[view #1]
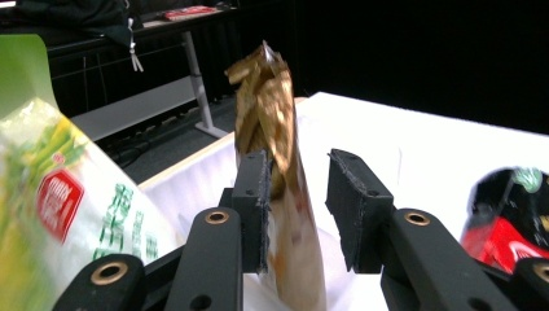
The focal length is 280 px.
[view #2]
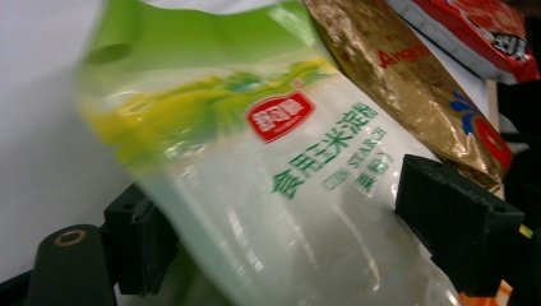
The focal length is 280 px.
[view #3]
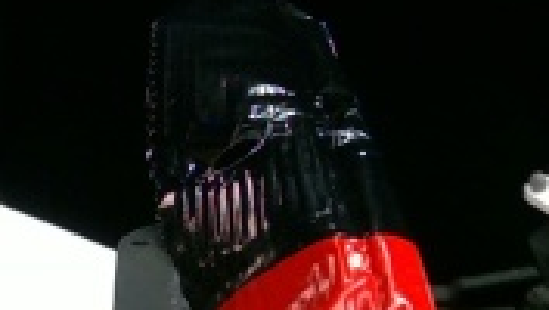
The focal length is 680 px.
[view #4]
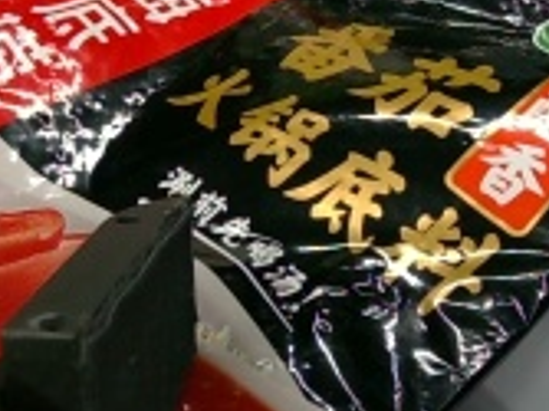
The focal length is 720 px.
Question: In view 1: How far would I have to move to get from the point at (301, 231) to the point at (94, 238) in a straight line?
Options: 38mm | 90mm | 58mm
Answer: 90mm

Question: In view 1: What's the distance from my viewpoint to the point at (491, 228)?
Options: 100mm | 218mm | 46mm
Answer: 218mm

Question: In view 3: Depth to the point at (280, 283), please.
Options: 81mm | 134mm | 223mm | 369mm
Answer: 81mm

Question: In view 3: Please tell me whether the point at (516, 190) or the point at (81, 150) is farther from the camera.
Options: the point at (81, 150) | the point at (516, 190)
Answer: the point at (81, 150)

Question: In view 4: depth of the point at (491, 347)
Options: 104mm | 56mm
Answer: 104mm

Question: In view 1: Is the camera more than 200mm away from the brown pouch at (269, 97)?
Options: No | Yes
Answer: No

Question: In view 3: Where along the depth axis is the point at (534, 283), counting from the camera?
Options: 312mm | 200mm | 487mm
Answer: 312mm

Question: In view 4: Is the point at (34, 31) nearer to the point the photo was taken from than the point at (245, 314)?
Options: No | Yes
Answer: No

